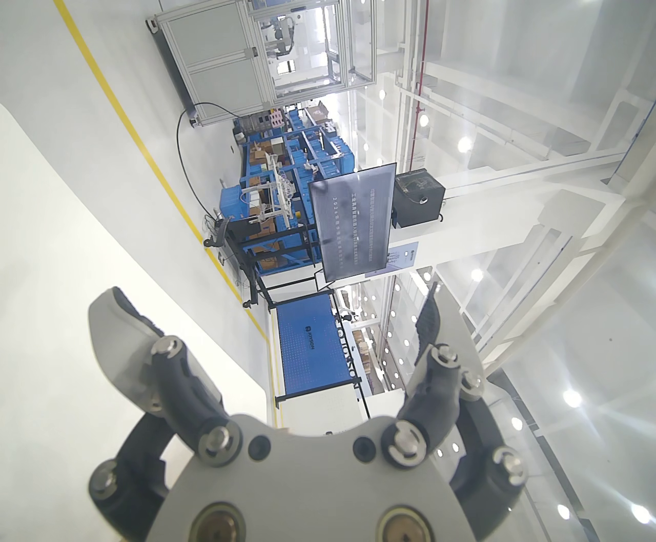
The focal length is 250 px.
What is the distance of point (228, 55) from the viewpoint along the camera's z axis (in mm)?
2189

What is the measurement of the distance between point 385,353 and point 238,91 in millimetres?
6109

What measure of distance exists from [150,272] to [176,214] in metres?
0.62

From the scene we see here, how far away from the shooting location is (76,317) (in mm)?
265

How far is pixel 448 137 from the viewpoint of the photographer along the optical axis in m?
4.75

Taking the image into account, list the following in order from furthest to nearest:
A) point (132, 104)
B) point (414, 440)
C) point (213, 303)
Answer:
point (213, 303) > point (132, 104) > point (414, 440)

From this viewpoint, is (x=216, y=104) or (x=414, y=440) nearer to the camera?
(x=414, y=440)

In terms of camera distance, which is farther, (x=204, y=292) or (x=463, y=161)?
(x=463, y=161)

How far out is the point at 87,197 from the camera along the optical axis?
1.02 metres

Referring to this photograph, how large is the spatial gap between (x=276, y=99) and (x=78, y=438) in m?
3.13

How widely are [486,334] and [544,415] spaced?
6.368 ft

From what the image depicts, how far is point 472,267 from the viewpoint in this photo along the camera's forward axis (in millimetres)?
5193

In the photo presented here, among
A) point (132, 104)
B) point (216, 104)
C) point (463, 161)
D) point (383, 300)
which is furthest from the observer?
point (383, 300)

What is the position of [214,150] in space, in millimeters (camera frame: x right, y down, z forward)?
(-1270, -1596, 3094)

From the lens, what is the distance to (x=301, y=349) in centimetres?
356.8

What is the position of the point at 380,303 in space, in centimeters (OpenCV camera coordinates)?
(169.1, 70.5, 625.2)

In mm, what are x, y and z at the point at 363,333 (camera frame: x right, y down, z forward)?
(1298, 1516, 6371)

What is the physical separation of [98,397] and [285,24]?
11.083 ft

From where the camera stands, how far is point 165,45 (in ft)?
6.96

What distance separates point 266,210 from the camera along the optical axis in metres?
2.88

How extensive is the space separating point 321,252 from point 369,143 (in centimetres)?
445.1

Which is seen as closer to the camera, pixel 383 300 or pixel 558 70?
pixel 558 70

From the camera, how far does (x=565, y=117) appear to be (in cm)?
332.1
